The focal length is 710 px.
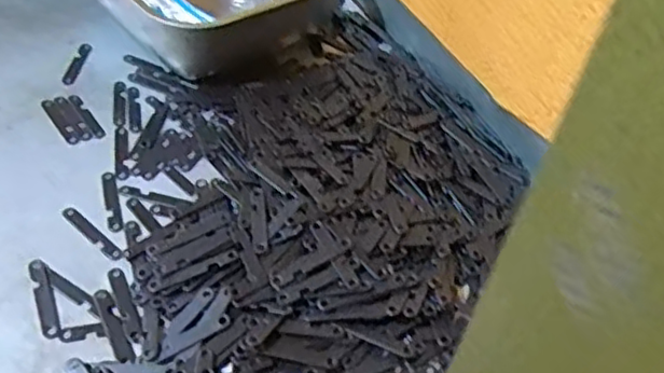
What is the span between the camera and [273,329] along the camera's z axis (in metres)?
0.377

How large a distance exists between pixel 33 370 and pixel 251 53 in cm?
27.8

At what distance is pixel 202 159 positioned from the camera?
477mm

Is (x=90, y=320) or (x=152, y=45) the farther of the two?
(x=152, y=45)

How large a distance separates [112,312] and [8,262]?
0.070 metres

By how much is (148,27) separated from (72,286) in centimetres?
23.3

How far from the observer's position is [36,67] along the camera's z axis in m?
0.524

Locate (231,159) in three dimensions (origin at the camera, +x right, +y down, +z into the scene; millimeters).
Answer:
(-66, -18, 470)

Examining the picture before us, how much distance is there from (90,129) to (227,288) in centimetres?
17.7

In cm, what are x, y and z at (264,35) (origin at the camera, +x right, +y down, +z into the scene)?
(-5.0, -11.3, 53.0)

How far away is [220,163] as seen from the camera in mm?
471

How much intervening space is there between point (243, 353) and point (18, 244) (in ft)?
0.491

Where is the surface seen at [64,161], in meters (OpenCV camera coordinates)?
(-0.176, -0.017, 0.468)

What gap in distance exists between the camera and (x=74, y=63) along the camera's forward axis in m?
0.534

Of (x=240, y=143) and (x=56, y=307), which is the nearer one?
(x=56, y=307)

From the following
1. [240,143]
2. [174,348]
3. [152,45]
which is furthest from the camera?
[152,45]

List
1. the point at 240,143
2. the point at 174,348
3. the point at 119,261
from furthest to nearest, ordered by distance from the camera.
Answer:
the point at 240,143 > the point at 119,261 > the point at 174,348

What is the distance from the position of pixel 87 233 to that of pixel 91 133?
0.310 ft

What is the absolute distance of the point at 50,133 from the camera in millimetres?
482

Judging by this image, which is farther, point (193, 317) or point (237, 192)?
point (237, 192)

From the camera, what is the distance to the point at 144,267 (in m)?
0.400

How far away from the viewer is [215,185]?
45.6 cm

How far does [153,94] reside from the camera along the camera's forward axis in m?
0.523
